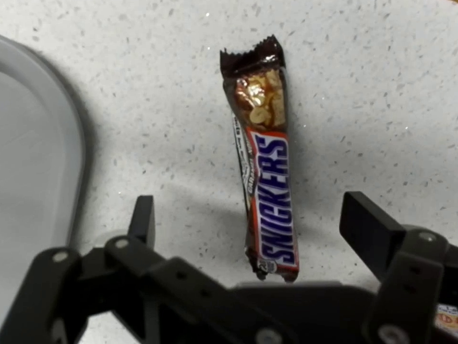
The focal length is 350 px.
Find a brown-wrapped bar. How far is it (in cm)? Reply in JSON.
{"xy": [252, 69], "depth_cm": 16.7}
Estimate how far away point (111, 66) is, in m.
0.183
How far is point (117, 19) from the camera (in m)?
0.174
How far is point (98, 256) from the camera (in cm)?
11.6
